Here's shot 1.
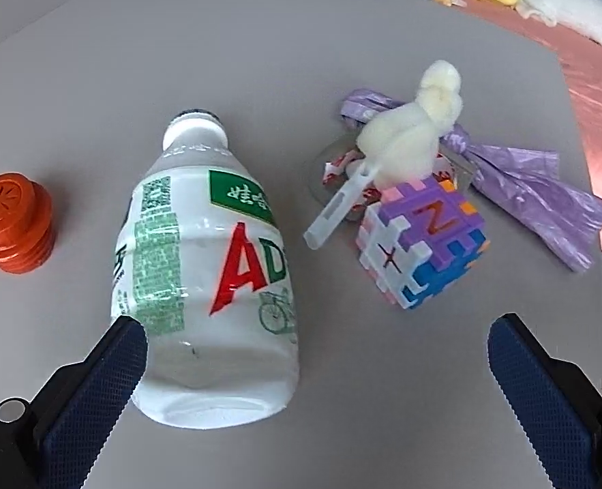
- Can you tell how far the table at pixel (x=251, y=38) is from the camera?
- The table at pixel (x=251, y=38) appears at a camera distance of 29.2 centimeters.
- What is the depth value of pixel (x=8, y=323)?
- Pixel (x=8, y=323) has a depth from the camera of 14.8 centimeters.
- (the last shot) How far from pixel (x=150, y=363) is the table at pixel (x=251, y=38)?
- The real-world distance between the table at pixel (x=251, y=38) and pixel (x=150, y=363) is approximately 25.6 centimeters.
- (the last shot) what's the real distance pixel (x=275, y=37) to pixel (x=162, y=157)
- The distance separating pixel (x=275, y=37) and pixel (x=162, y=157) is roughly 18.1 centimeters.
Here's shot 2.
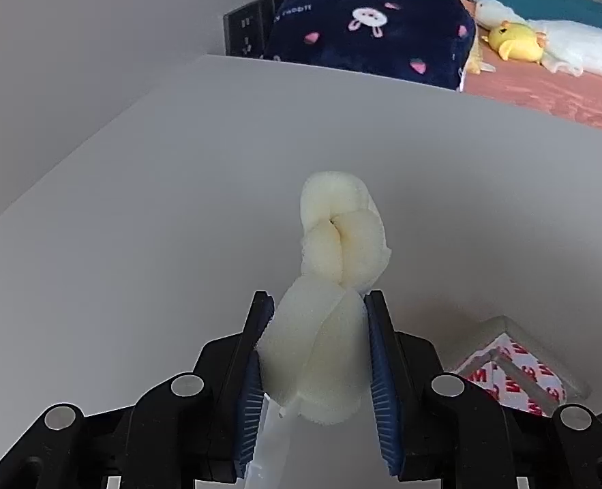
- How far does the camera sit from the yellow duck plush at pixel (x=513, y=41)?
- The yellow duck plush at pixel (x=513, y=41) lies at roughly 116.5 centimeters from the camera.
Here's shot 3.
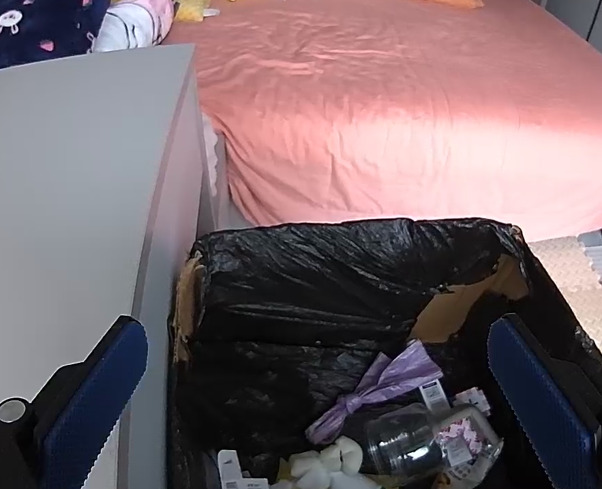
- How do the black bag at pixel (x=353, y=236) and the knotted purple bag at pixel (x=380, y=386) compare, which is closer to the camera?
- Checking the black bag at pixel (x=353, y=236) against the knotted purple bag at pixel (x=380, y=386), the one with less depth is the black bag.
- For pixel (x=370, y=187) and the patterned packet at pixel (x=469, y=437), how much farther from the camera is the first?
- From the viewpoint, pixel (x=370, y=187) is farther than the patterned packet at pixel (x=469, y=437) by approximately 56.0 centimeters.
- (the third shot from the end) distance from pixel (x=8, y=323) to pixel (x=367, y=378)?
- The estimated distance from pixel (x=367, y=378) to pixel (x=8, y=323) is 15.4 centimeters.
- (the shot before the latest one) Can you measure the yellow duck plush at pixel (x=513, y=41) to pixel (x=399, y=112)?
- A string stretched from the yellow duck plush at pixel (x=513, y=41) to pixel (x=399, y=112) would measure 117.3 centimeters.
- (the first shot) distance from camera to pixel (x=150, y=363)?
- Pixel (x=150, y=363) sits 12.4 centimeters from the camera.
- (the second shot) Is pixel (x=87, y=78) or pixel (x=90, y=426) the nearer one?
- From the camera's viewpoint, the closer of pixel (x=87, y=78) and pixel (x=90, y=426) is pixel (x=90, y=426).
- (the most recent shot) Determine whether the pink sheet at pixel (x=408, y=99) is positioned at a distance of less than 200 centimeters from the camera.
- Yes.
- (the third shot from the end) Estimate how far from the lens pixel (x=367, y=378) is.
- The range from the camera to pixel (x=367, y=378) is 15.9 centimeters.
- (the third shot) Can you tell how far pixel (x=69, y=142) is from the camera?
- The distance between the lens and pixel (x=69, y=142) is 30.4 centimeters.
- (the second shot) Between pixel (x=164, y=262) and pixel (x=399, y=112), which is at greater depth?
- As for pixel (x=164, y=262) and pixel (x=399, y=112), the farther away is pixel (x=399, y=112).
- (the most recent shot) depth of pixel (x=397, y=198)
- Pixel (x=397, y=198) is at a depth of 98.7 centimeters.
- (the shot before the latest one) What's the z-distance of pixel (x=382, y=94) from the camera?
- The distance from the camera to pixel (x=382, y=94) is 37.3 centimeters.
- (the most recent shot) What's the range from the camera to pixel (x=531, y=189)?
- The distance from the camera to pixel (x=531, y=189) comes out to 99.4 centimeters.
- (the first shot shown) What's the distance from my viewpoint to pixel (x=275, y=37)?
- The distance between the lens and pixel (x=275, y=37) is 29.6 centimeters.
